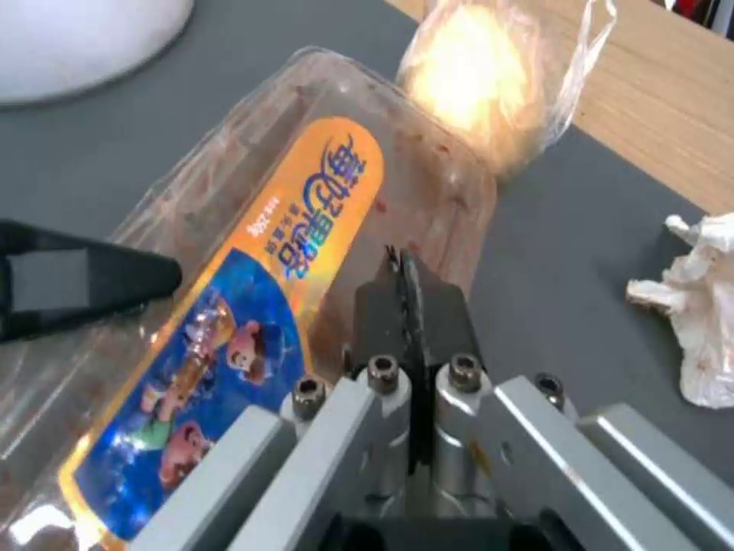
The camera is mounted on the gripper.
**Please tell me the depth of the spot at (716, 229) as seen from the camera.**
144 millimeters

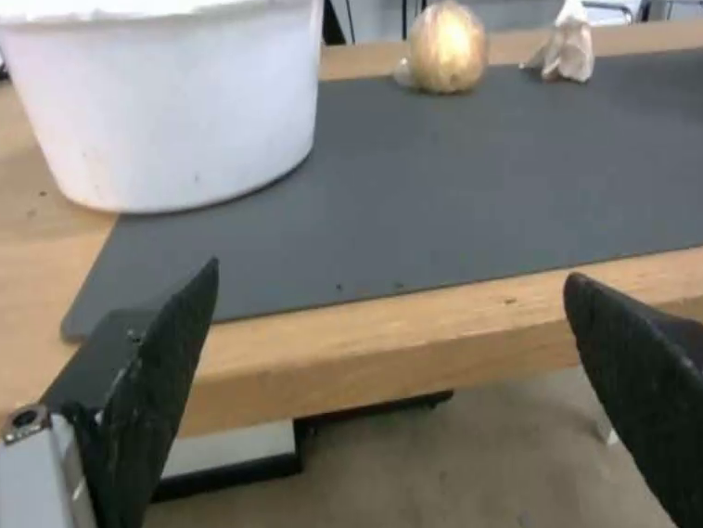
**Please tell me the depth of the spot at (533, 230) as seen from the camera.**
262 millimeters

